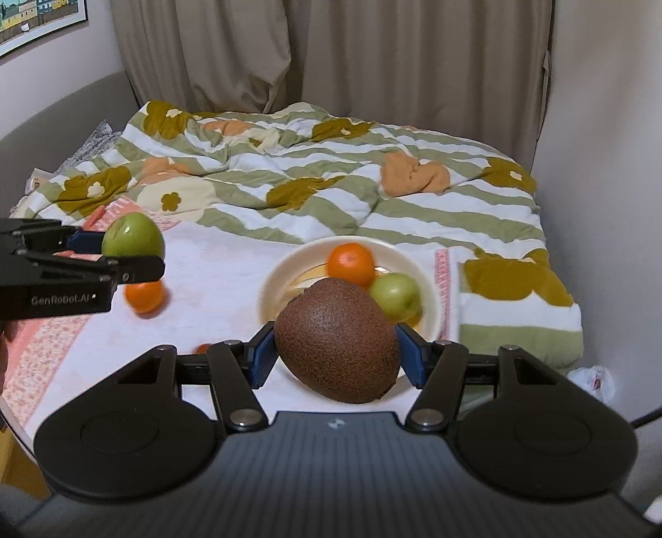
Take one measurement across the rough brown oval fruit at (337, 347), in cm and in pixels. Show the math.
Real span: about 4.6 cm
Edges: (298, 379), (382, 312)
Apparent span = sqrt((382 - 298)^2 + (379 - 312)^2) = 107 px
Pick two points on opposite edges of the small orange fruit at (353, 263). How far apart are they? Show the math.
Real span: about 5.3 cm
Edges: (329, 255), (374, 270)
Apparent span = sqrt((374 - 329)^2 + (270 - 255)^2) = 47 px
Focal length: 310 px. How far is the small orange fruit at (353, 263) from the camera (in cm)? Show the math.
Depth = focal length * real span / apparent span = 310 * 5.3 / 47 = 35.0 cm
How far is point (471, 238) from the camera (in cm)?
69.2
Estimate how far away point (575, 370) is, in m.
0.516
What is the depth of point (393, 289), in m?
0.307
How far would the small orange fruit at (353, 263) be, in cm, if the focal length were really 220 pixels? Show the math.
Depth = focal length * real span / apparent span = 220 * 5.3 / 47 = 24.8 cm
